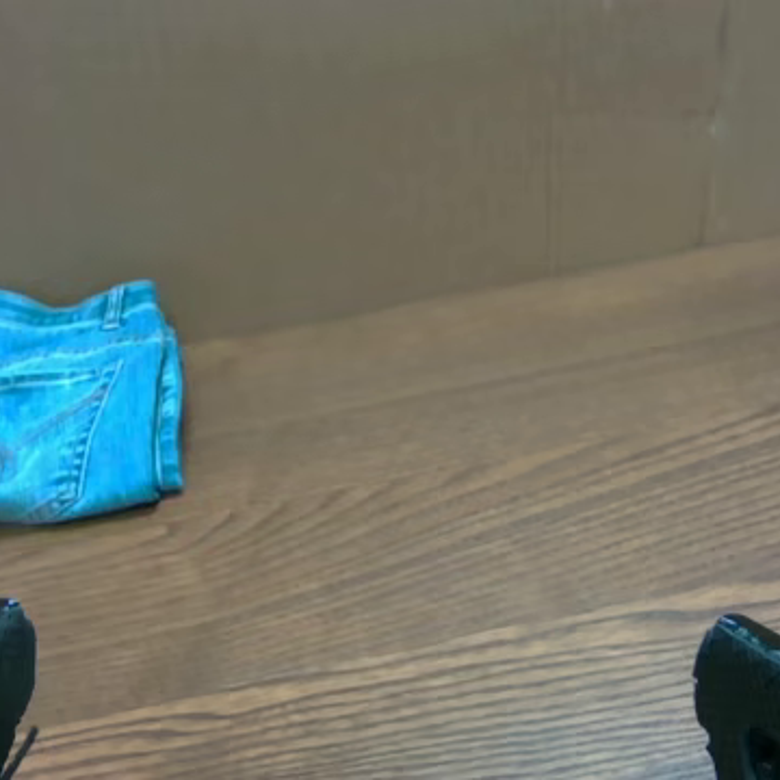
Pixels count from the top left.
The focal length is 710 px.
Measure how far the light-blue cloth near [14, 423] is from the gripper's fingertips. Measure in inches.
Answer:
16.8
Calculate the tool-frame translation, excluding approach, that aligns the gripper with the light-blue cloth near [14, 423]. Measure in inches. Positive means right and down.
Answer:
-9.1, 5.7
